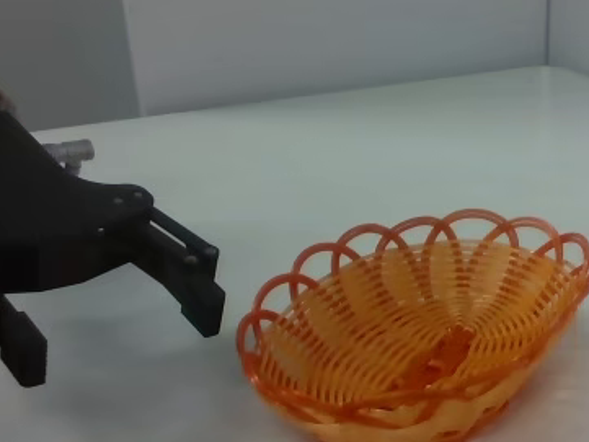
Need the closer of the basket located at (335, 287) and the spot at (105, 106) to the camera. It's the basket located at (335, 287).
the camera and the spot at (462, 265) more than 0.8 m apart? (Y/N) N.
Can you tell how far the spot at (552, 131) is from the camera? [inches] The spot at (552, 131) sits about 29.8 in away.
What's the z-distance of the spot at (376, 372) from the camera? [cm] I'd estimate 38.8 cm.
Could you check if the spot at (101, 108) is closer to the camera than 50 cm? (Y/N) N.
